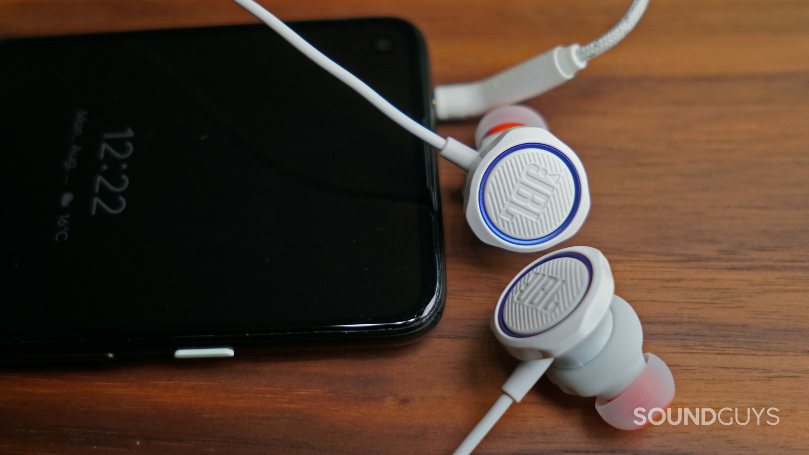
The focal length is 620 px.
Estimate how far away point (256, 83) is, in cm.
13.6
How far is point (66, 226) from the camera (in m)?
0.124
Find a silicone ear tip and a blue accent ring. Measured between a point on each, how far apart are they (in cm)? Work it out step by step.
Silicone ear tip: pixel (640, 397), depth: about 10.5 cm
Blue accent ring: pixel (526, 273), depth: about 10.8 cm
Difference in the image plane: about 2.8 cm
Depth difference = 10.8 - 10.5 = 0.3 cm
Straight-line distance = sqrt(difference in the image plane^2 + depth difference^2) = sqrt(2.8^2 + 0.3^2) = 2.8 cm
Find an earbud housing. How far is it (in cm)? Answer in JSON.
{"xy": [583, 333], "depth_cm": 9.5}
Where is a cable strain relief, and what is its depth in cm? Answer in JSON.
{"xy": [525, 377], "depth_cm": 10.6}
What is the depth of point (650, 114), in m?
0.138
